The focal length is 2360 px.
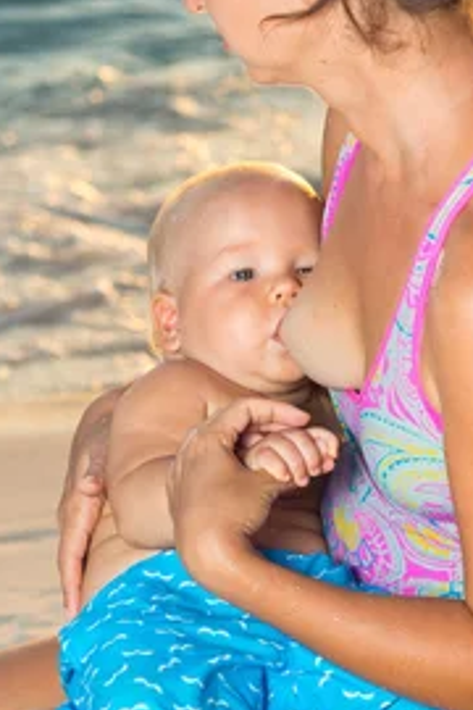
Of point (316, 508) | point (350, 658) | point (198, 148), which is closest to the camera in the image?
point (350, 658)

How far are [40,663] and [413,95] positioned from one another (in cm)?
106

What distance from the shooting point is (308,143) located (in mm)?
7177

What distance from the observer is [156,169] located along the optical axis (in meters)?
7.11

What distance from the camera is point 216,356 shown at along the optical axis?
3.29 m

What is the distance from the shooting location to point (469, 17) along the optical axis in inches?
110

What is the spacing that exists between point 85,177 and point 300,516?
13.1 ft

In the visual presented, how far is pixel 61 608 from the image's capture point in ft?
13.5

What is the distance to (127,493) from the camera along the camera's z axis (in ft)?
10.4

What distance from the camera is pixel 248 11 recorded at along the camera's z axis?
2.82m

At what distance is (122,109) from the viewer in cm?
773

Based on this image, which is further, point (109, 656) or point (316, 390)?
point (316, 390)

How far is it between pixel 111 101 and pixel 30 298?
1806 mm

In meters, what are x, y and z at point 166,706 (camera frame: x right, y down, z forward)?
(-0.08, 0.41, 2.79)

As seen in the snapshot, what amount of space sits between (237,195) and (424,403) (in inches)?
26.4

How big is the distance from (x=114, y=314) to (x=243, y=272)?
8.96ft

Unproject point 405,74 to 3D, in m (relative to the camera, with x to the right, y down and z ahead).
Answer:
(0.20, -0.33, 2.80)

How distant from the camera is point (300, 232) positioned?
3317 mm

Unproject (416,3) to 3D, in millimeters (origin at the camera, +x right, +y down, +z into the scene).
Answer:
(210, -410, 2754)

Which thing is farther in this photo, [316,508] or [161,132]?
[161,132]

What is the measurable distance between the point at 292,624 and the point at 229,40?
717mm

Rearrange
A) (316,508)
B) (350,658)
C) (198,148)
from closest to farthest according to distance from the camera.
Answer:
(350,658)
(316,508)
(198,148)

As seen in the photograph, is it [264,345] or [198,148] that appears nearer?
[264,345]
